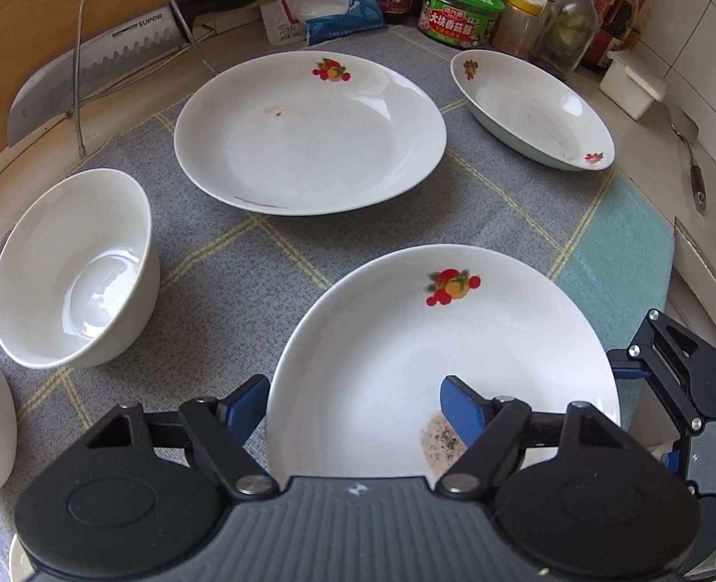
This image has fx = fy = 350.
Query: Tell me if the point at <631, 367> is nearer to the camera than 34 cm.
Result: yes
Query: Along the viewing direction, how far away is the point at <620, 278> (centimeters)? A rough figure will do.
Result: It's 23 cm away.
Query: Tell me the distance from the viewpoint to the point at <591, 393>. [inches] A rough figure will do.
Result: Approximately 5 in.
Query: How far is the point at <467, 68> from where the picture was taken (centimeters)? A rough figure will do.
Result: That's 28 cm.
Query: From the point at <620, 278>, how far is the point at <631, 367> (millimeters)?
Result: About 116 mm, straight-line.
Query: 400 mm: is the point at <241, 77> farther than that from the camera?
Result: no
